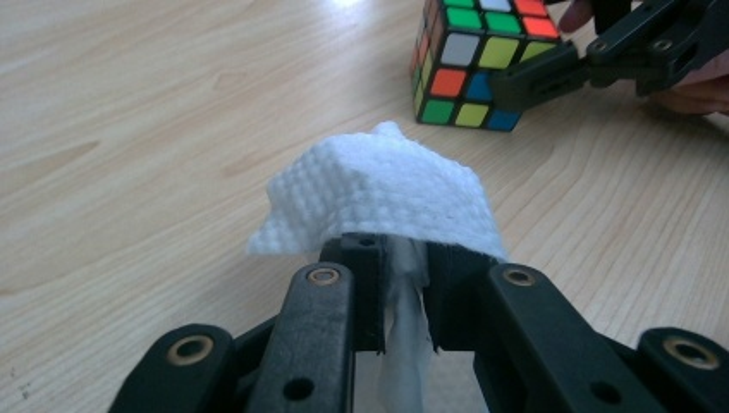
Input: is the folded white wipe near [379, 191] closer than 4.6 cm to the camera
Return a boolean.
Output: False
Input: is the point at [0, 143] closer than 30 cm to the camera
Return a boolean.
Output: True
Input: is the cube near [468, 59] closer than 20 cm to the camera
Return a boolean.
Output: True
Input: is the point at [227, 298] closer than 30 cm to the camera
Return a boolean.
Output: True
